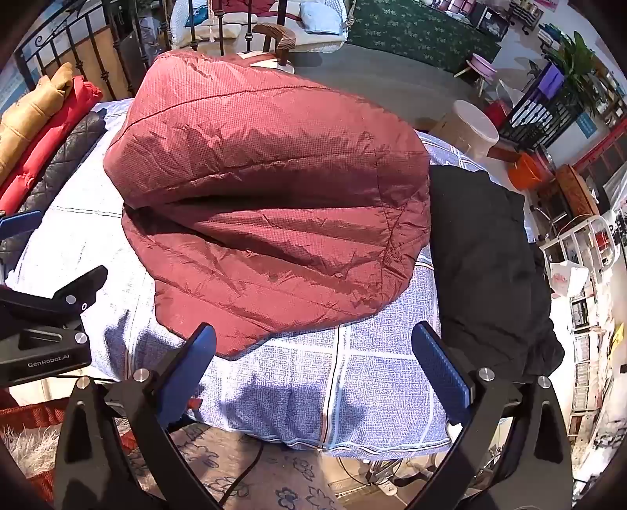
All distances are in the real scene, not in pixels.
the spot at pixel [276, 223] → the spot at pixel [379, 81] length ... 185.0 cm
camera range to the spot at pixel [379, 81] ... 150.5 cm
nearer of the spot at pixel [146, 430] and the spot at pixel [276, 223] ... the spot at pixel [146, 430]
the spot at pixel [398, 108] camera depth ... 138.7 cm
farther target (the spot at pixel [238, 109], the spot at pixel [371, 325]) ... the spot at pixel [371, 325]
